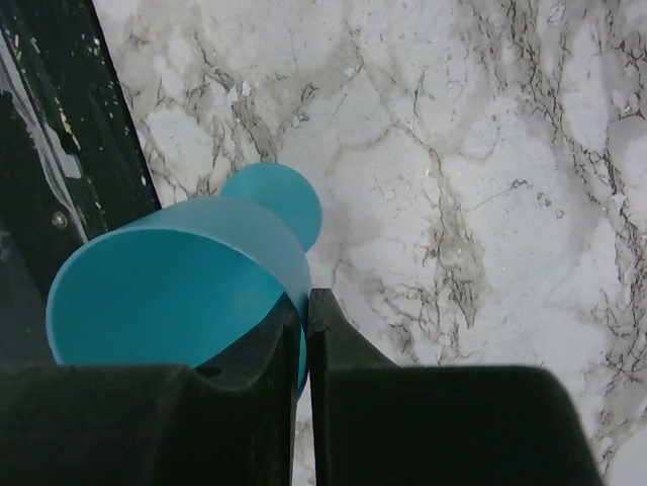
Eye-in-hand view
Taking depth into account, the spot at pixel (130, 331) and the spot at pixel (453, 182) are 20.9 centimetres apart.
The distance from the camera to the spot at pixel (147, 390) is 3.3 centimetres.
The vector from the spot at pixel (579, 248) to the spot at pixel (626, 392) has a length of 12.9 centimetres.
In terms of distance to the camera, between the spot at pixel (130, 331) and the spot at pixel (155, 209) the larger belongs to the spot at pixel (155, 209).
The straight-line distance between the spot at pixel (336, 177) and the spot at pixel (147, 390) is 24.6 centimetres.
